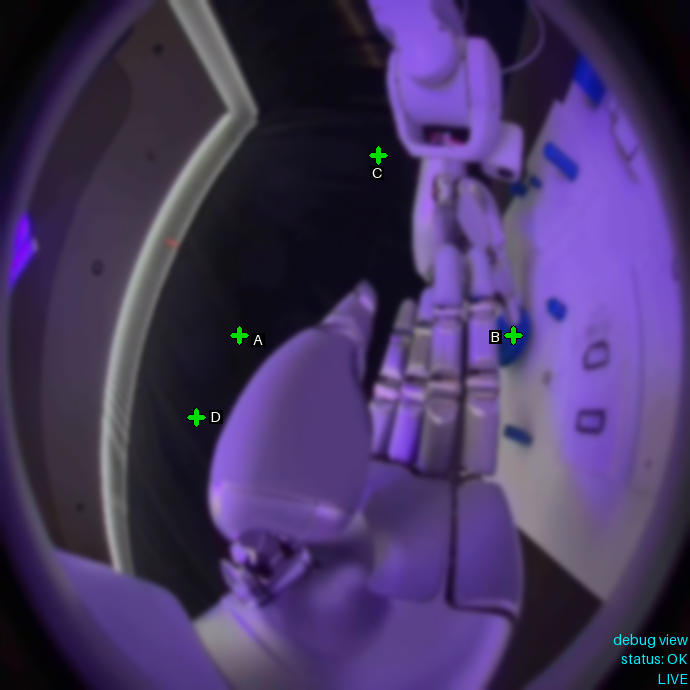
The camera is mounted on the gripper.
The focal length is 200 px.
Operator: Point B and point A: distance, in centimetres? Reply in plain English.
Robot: The 3D distance between point B and point A comes to 87 centimetres.
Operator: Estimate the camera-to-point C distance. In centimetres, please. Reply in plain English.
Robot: Point C lies at roughly 73 centimetres from the camera.
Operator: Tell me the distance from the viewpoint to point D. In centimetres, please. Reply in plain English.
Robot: From the lens, point D is about 75 centimetres away.
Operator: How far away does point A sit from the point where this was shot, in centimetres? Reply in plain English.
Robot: Point A lies at roughly 76 centimetres from the camera.
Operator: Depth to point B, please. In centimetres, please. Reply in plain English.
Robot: Point B has a depth from the camera of 18 centimetres.
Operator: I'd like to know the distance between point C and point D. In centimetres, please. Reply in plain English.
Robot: The distance of point C from point D is about 131 centimetres.
